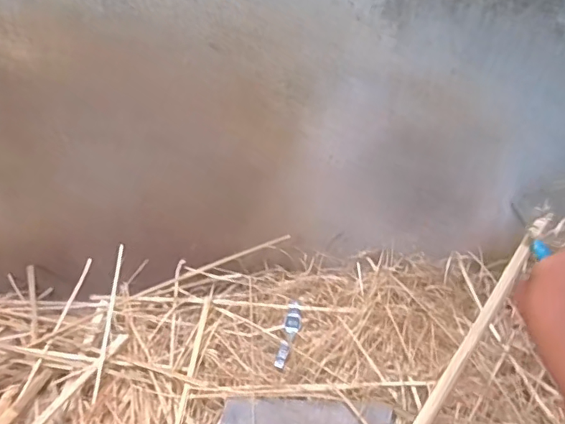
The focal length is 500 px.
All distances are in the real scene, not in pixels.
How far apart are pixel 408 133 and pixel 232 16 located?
0.388m

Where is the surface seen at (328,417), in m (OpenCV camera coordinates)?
(0.072, 0.324, 0.778)

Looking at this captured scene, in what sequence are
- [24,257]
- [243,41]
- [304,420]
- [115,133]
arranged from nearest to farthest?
[304,420] → [243,41] → [115,133] → [24,257]

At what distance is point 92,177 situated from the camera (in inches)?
41.87

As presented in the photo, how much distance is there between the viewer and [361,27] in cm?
83.8

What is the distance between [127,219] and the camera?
3.589 ft

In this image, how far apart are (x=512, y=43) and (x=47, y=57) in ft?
2.710

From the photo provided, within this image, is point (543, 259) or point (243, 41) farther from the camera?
point (243, 41)

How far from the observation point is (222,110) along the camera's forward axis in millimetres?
960

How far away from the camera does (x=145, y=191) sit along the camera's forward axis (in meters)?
1.064

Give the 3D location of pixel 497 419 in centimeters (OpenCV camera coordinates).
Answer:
(35.8, 34.6, 81.8)

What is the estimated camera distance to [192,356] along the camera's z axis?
943 millimetres

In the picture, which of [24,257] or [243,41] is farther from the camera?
[24,257]

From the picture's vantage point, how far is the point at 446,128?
0.929 meters

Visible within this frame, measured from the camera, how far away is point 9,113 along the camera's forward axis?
39.70 inches

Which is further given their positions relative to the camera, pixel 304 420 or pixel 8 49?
pixel 8 49

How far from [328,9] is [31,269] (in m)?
0.897

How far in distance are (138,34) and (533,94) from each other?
700mm

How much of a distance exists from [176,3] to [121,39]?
0.408 feet

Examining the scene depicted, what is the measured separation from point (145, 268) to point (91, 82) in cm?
42.4

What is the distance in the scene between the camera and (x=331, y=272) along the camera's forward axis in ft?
3.545

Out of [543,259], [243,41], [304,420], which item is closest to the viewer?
[543,259]

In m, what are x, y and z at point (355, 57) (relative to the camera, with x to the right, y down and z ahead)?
(0.128, -0.272, 0.870)
